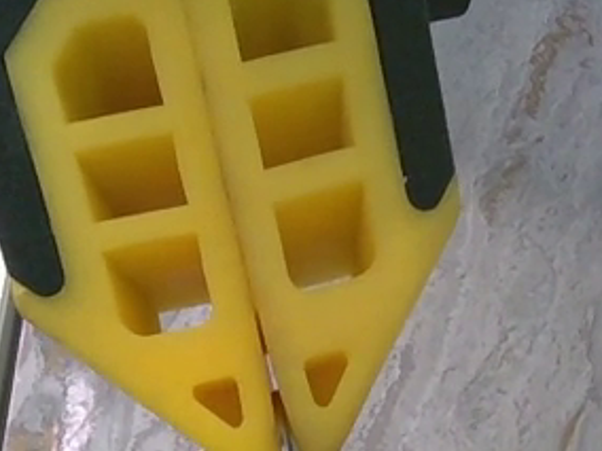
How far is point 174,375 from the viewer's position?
9.3cm

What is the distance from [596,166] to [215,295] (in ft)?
0.84

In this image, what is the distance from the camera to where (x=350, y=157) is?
0.302 feet

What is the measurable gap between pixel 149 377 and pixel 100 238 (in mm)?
17

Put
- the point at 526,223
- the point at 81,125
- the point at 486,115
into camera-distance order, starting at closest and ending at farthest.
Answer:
the point at 81,125 < the point at 526,223 < the point at 486,115

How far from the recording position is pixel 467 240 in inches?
11.73

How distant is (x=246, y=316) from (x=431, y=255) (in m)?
0.02

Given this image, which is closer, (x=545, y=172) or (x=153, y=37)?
(x=153, y=37)

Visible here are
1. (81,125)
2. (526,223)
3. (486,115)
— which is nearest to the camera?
(81,125)

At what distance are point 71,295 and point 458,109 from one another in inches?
10.39

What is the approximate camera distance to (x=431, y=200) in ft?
0.31

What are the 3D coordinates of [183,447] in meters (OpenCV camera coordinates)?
(-0.037, 0.071, 0.259)

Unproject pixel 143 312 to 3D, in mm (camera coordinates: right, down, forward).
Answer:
(-19, 11, 100)

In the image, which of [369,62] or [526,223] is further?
[526,223]

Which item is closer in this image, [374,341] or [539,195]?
[374,341]

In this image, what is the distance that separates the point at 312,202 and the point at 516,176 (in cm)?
23.5

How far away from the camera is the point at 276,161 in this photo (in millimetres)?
100

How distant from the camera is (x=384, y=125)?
9.3 centimetres

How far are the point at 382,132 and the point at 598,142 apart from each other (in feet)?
0.83

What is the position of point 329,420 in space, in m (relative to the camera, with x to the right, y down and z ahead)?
(0.003, 0.023, 0.096)

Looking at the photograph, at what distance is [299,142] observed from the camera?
0.10 meters

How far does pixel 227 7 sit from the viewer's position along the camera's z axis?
91mm

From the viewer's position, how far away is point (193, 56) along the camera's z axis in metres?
0.09
